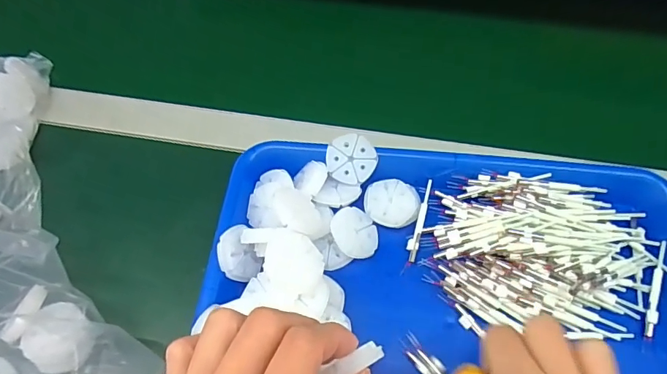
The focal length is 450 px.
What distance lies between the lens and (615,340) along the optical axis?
0.963ft

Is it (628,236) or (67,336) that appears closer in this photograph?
(67,336)

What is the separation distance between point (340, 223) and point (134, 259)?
152mm

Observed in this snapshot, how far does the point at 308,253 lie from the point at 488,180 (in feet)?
0.511

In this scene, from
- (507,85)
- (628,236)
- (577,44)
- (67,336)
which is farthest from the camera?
(507,85)

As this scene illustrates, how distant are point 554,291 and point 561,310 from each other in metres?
0.013

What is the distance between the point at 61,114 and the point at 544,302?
1.403 ft

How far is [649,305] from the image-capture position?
30.4cm

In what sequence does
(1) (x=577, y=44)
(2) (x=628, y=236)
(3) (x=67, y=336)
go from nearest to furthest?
(3) (x=67, y=336) → (2) (x=628, y=236) → (1) (x=577, y=44)

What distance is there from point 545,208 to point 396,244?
110 millimetres

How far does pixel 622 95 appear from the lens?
601 millimetres

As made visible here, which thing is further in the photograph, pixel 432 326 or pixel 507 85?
pixel 507 85

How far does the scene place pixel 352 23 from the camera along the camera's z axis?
0.740m

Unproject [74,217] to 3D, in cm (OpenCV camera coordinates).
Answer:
(-19.9, 2.3, 34.5)

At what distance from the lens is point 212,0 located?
647 mm

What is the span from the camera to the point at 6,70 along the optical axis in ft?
1.258

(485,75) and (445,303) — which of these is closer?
(445,303)

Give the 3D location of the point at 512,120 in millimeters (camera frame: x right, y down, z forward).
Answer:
(279, -103, 702)

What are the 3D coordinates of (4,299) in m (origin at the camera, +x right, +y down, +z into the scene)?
(-0.227, 0.077, 0.310)

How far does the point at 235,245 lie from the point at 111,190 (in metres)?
0.128

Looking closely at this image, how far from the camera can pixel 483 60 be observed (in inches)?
28.10

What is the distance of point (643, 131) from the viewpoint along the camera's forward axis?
57.7 centimetres

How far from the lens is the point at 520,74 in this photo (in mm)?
689
